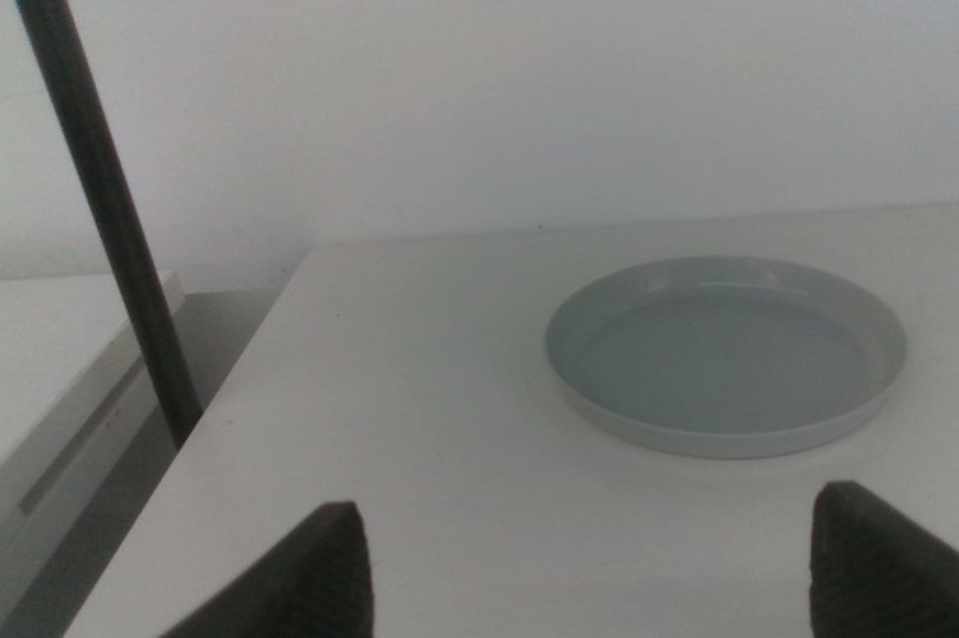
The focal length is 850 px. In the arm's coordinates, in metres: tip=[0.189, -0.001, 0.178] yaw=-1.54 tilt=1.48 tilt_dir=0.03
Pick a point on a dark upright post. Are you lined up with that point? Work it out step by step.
Dark upright post: at (109, 208)
Spot straight below the gripper: below the image
Gap right in the image ≈ -0.216 m
Gap up in the image ≈ 0.289 m
Image right, in the arm's axes = (cos(yaw), sin(yaw)) = (cos(-1.54), sin(-1.54)) = (0.031, -1.000)
Image up, in the arm's axes = (-sin(yaw), cos(yaw)) = (1.000, 0.031)
Move = gap right * image right + gap up * image up = -0.216 * (0.031, -1.000) + 0.289 * (1.000, 0.031) = (0.282, 0.225) m
New position = tip + move = (0.189, -0.001) + (0.282, 0.225) = (0.471, 0.224) m
Distance to move = sqrt(0.282^2 + 0.225^2) = 0.361 m
Lined up (within 0.02 m)? 0.361 >= 0.02, so no
